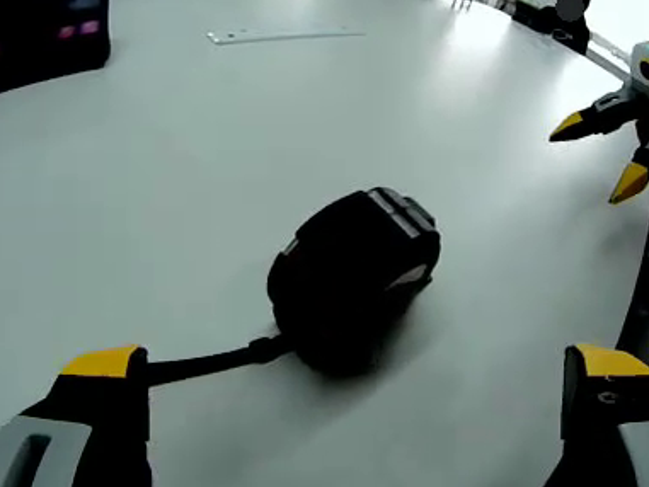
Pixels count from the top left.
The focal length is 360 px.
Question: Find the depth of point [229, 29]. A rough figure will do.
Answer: 504 millimetres

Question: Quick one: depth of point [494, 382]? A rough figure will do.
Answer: 201 millimetres

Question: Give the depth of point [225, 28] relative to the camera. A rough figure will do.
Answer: 508 millimetres

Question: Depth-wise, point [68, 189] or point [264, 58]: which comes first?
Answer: point [68, 189]

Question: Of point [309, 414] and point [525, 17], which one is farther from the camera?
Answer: point [525, 17]

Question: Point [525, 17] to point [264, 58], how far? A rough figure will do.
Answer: 1962 millimetres

